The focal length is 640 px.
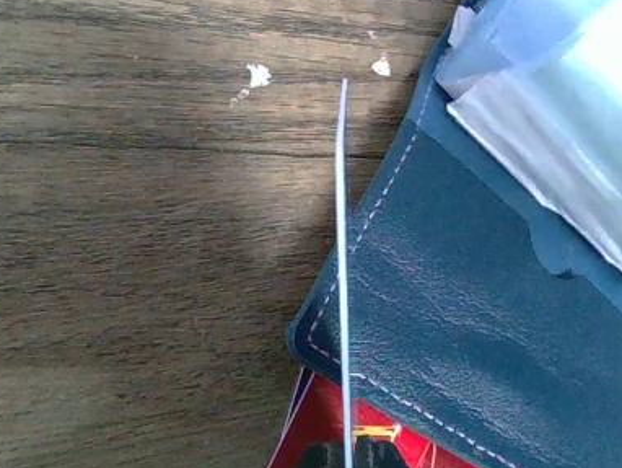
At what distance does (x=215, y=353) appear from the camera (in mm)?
124

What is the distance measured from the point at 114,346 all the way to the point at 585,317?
0.115 m

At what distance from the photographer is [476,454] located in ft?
0.434

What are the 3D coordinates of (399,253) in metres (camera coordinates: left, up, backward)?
(-0.019, -0.004, -0.136)

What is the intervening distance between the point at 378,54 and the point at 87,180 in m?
0.074

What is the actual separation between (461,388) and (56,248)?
0.085 meters

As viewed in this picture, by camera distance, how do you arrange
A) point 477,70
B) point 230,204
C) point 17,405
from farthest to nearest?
point 477,70 → point 230,204 → point 17,405

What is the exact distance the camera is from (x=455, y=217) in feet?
0.482

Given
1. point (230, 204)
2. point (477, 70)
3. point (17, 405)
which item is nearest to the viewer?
point (17, 405)

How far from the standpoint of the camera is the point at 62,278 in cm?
11.2

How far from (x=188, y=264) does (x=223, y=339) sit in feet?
0.053

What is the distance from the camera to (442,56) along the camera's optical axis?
157 millimetres

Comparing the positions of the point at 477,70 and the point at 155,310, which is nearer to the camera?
the point at 155,310

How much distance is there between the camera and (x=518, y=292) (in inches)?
5.94

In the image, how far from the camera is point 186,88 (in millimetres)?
127

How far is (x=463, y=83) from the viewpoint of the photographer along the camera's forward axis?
15.1 cm

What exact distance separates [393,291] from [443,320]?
0.014 metres

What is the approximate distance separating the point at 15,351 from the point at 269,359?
46 millimetres

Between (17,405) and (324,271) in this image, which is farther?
(324,271)

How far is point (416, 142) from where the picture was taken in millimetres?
147

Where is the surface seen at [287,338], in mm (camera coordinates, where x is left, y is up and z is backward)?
(4, -20, -124)

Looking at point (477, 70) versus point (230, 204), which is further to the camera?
point (477, 70)

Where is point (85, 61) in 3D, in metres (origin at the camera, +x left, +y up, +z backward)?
(0.041, 0.031, -0.118)
